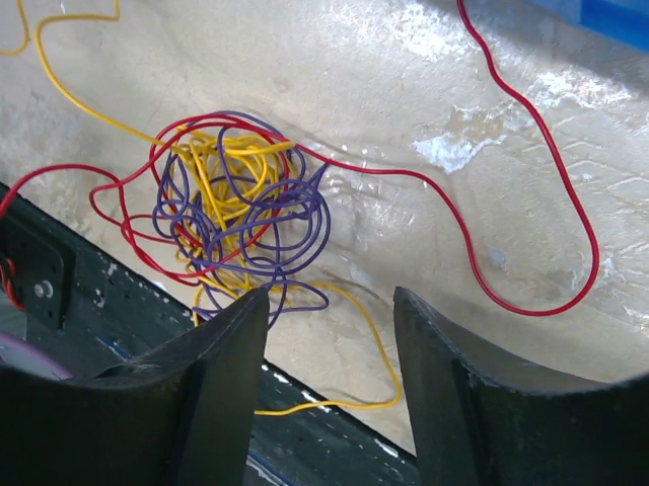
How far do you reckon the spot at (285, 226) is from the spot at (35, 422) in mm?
167 millimeters
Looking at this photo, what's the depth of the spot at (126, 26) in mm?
227 millimeters
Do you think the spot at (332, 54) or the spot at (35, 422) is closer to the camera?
the spot at (35, 422)
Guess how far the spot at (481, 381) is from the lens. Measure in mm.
63 millimeters
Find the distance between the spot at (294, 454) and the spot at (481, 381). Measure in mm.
194 millimeters
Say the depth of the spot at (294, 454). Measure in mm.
226 millimeters
